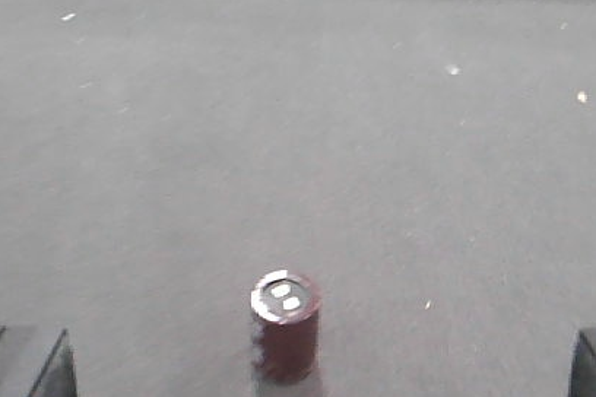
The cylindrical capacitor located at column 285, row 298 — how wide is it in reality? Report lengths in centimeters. The real-world width of the cylindrical capacitor located at column 285, row 298 is close to 2.7 centimeters.
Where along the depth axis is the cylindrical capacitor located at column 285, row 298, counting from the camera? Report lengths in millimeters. The depth of the cylindrical capacitor located at column 285, row 298 is 307 millimeters.
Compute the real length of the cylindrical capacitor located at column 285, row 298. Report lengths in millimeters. The length of the cylindrical capacitor located at column 285, row 298 is about 50 millimeters.
